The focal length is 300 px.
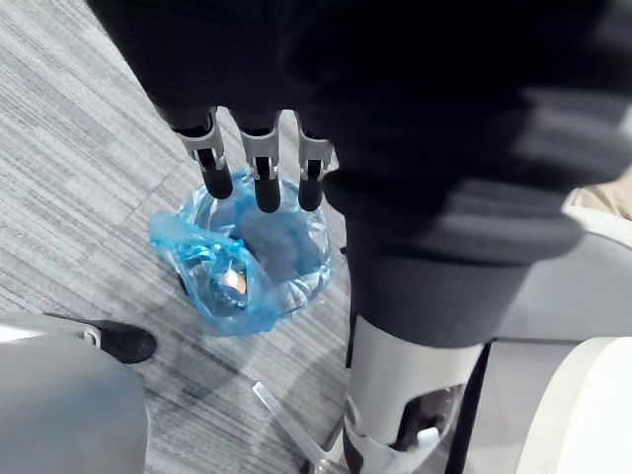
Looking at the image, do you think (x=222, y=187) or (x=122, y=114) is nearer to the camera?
(x=222, y=187)

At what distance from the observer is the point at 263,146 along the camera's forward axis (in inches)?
5.97

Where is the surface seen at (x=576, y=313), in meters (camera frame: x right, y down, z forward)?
(0.521, 0.137, 0.616)

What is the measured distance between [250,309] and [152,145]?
1.369ft

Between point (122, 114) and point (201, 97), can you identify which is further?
point (122, 114)

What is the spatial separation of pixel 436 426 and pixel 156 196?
0.647 meters

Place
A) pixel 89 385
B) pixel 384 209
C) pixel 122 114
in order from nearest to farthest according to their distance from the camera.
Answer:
1. pixel 384 209
2. pixel 89 385
3. pixel 122 114

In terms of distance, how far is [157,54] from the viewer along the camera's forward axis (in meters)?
0.064

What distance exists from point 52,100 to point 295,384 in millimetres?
729

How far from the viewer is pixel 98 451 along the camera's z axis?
0.433 feet

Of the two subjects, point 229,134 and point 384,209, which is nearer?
point 384,209

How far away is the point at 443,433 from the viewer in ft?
0.219

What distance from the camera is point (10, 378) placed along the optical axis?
12.0cm

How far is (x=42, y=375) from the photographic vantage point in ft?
0.439

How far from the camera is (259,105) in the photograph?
0.076 m

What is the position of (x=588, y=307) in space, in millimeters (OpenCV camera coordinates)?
(516, 118, 581)

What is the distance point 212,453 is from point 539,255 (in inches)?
27.44

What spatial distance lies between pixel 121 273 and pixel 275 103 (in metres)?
0.592

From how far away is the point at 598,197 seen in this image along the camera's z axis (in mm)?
691

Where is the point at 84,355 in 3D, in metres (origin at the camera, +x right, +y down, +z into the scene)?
(-0.142, 0.065, 0.178)

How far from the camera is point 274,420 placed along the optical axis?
640 millimetres

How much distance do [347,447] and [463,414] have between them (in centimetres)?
104.6

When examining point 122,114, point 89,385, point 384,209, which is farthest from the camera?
point 122,114
